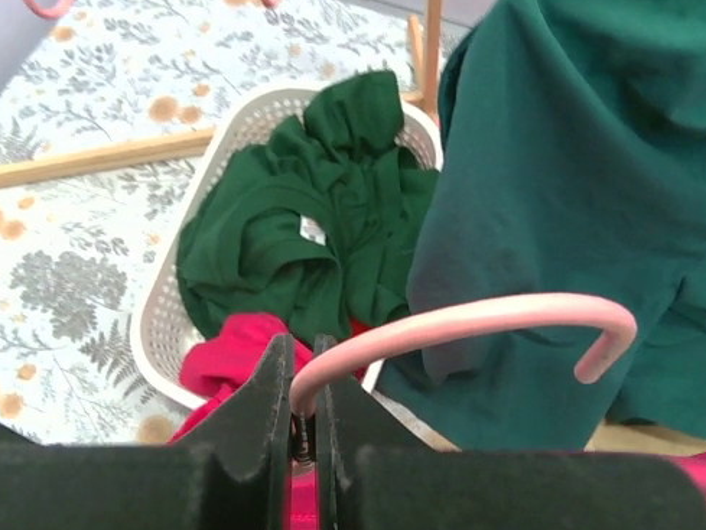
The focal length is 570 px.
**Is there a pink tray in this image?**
no

**From the camera, how far is the white basket at pixel (185, 269)? Use a full sentence.**
The distance between the lens and the white basket at pixel (185, 269) is 54.4 cm.

**Point to any t-shirt, then give the depth in centimeters.**
(228, 360), 48.9 cm

**Point to a dark green garment, then give the depth in centimeters.**
(312, 210), 53.4 cm

